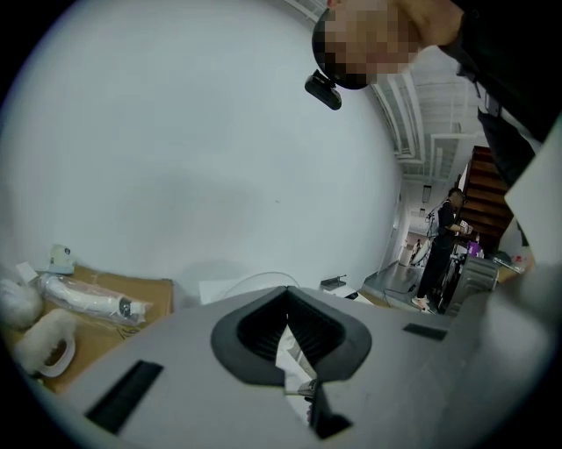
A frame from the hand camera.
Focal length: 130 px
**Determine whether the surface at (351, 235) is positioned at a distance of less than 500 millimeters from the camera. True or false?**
false

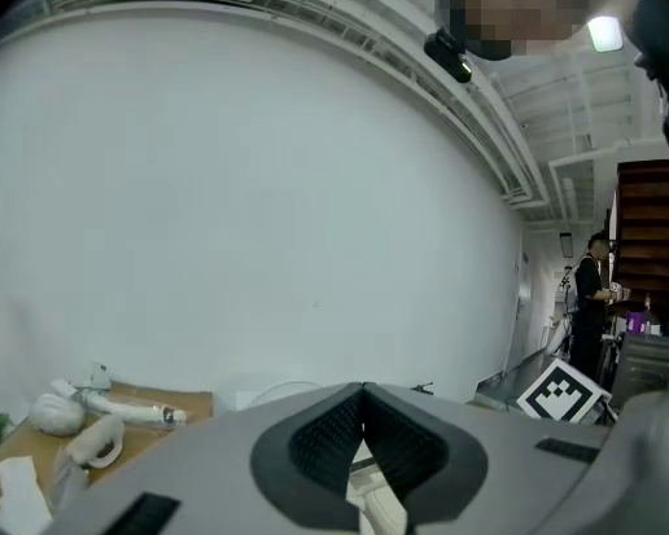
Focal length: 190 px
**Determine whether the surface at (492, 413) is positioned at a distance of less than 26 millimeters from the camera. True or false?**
false

